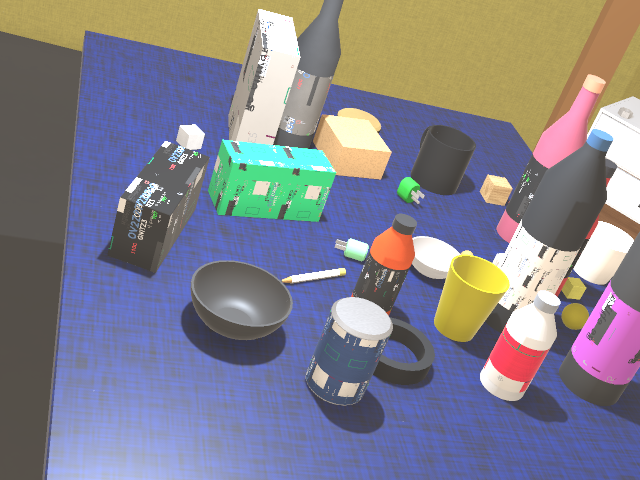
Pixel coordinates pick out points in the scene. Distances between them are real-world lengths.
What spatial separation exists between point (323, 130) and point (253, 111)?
195 millimetres

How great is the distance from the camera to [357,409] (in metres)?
1.077

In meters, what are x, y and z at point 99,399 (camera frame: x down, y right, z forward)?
(0.168, -0.233, 0.966)

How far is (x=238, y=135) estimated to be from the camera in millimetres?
1454

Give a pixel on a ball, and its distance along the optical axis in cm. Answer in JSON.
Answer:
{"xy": [575, 316], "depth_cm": 134.9}

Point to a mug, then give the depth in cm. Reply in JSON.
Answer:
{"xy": [442, 160], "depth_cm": 157.7}

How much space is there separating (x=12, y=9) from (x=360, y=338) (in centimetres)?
299.4

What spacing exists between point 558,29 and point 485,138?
2097 mm

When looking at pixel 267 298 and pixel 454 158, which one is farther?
pixel 454 158

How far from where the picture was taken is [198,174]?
1.235 m

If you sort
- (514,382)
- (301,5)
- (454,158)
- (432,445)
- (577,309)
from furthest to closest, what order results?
(301,5) → (454,158) → (577,309) → (514,382) → (432,445)

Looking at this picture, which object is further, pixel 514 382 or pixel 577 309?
pixel 577 309

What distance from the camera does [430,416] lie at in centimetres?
110.7

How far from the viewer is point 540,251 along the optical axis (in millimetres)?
1233

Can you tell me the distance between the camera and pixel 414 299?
4.296ft

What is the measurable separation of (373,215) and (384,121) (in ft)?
1.259

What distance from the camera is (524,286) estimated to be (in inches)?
49.71

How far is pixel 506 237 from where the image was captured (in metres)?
1.542

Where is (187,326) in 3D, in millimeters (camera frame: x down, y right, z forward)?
(105, -160, 1108)
